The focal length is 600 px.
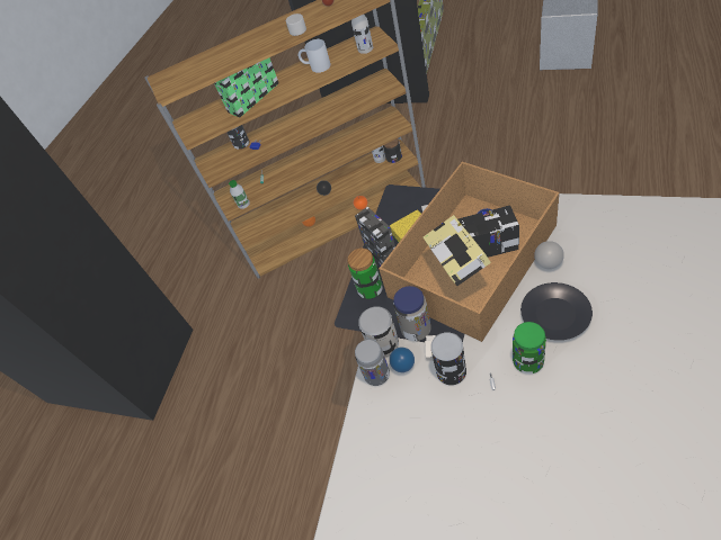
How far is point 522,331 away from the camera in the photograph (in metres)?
1.214

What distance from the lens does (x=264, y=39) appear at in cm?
207.3

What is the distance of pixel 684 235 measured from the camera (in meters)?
1.406

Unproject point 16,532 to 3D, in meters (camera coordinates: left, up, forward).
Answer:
(1.287, -0.984, 2.239)

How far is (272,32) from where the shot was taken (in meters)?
2.093

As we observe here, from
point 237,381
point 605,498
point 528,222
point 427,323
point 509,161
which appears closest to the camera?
point 605,498

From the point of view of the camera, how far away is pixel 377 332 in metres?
1.289

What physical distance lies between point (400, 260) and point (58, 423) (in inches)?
72.26

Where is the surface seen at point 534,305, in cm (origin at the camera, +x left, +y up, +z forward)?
(-39.8, -8.1, 136.9)

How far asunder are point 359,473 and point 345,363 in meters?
1.155

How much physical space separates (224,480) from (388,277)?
4.075 feet

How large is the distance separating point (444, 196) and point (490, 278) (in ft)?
0.786

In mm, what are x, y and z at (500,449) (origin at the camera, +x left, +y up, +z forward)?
(-281, -360, 1200)

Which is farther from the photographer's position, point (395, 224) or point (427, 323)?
point (395, 224)

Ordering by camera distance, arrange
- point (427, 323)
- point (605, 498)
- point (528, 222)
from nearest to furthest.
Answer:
point (605, 498), point (427, 323), point (528, 222)

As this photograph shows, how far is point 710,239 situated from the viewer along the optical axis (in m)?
1.387

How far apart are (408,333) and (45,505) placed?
5.805 feet

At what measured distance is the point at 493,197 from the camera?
1.552m

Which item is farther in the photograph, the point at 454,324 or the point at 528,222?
the point at 528,222

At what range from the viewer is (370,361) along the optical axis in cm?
124.9

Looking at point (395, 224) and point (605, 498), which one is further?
point (395, 224)

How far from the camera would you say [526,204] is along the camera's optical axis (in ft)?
4.907

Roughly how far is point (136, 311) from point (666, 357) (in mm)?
1792
